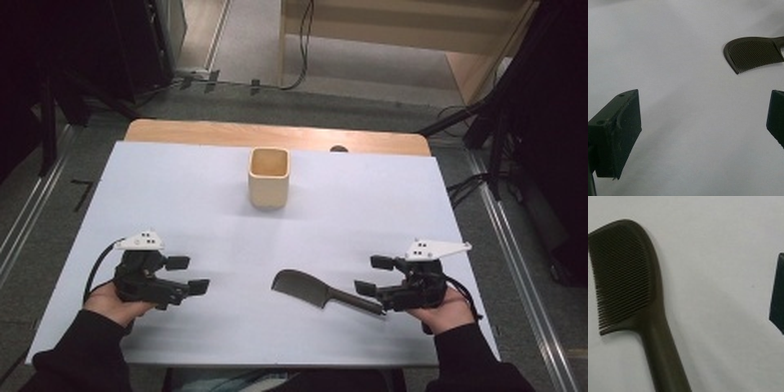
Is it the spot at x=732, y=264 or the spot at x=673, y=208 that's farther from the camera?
spot at x=673, y=208
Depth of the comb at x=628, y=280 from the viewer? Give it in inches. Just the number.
8
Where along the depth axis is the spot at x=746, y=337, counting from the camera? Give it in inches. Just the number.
7
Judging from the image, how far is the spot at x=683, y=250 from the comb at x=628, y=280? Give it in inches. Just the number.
2
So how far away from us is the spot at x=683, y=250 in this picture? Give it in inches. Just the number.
9
